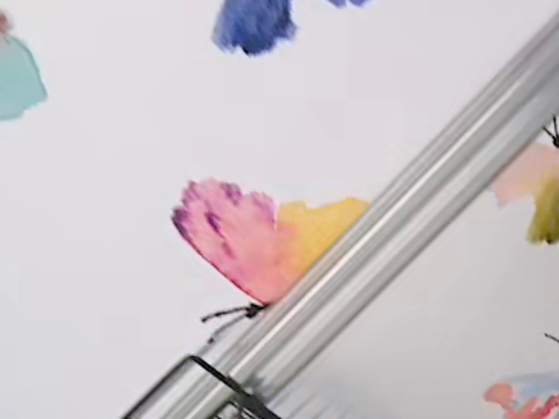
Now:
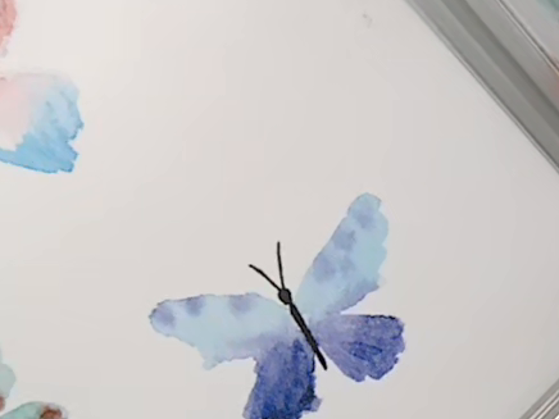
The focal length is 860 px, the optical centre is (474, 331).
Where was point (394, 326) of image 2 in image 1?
out of view
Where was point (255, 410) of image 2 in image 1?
[225, 33]
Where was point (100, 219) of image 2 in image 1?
out of view
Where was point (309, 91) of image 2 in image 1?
out of view
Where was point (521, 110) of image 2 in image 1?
out of view
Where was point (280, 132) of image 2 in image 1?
out of view
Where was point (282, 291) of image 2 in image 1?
out of view
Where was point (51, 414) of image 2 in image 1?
out of view
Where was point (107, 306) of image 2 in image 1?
out of view
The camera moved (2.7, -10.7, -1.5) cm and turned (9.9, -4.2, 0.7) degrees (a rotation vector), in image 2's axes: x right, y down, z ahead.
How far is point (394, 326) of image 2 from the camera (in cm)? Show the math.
Same point in image 1: out of view, so can't triangulate
Depth ≈ 49.5 cm
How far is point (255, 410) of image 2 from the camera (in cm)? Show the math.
Same point in image 1: (225, 33)
Lens distortion: small, but non-square pixels can throw off triangulation
Depth ≈ 49.8 cm
